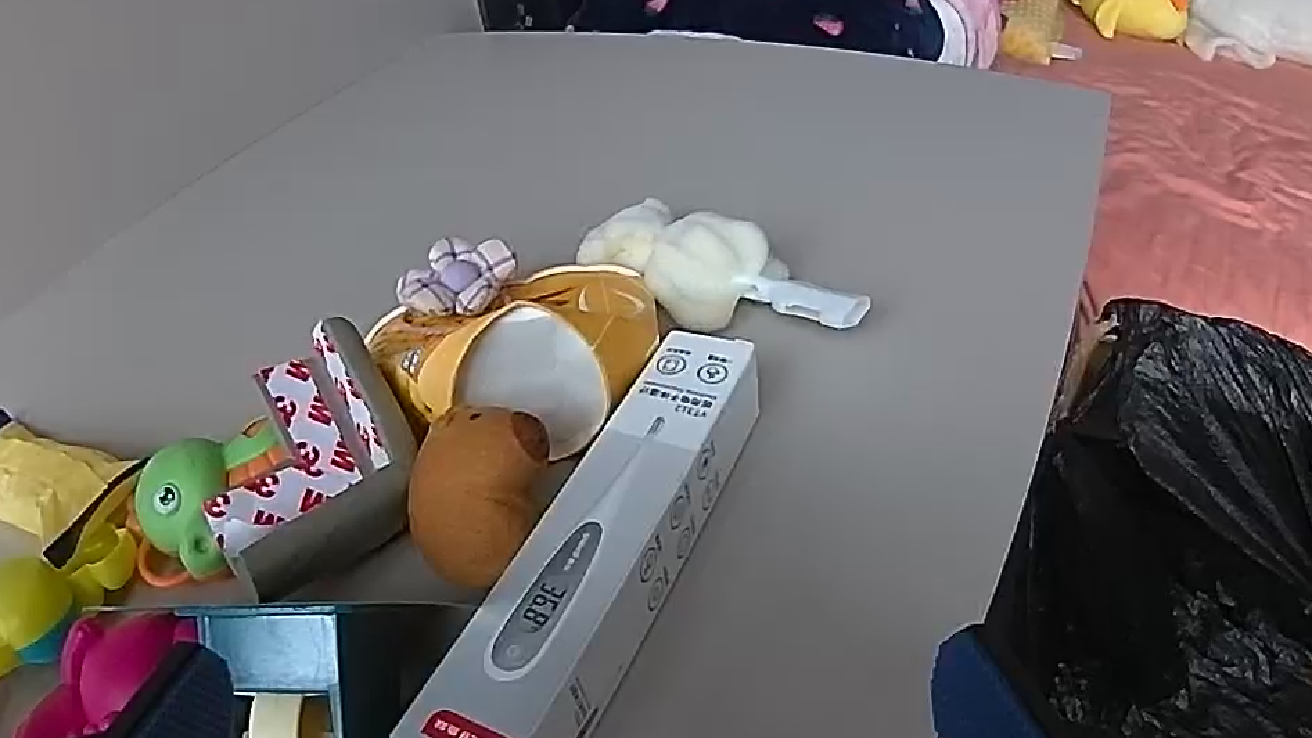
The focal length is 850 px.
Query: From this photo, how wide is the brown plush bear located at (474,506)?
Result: 3.3 cm
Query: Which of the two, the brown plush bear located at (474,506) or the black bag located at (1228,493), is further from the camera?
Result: the black bag
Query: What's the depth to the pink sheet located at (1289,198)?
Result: 74.8 cm
